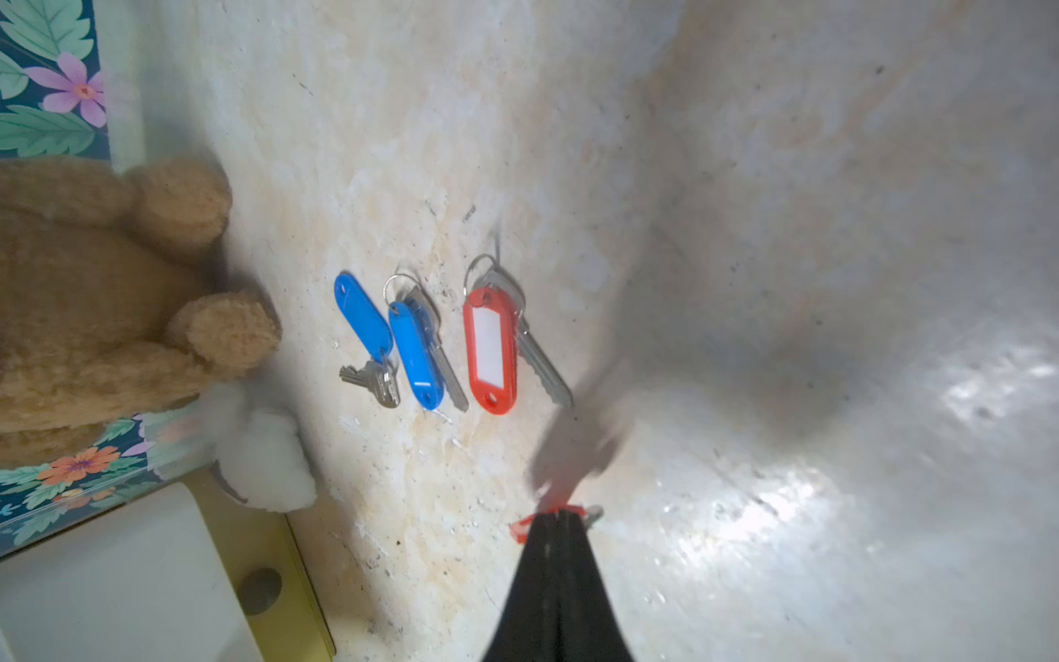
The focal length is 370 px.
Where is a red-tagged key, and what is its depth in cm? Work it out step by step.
Pixel: (491, 311)
Opposite edges: (490, 286), (490, 412)
Span in pixels = 412 - 286 = 126 px
True span ≈ 4.9 cm
Distance = focal length · true span / span in pixels = 370 · 4.9 / 126 = 14.4 cm
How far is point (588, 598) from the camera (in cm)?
6.6
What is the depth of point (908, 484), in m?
0.09
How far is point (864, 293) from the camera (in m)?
0.08
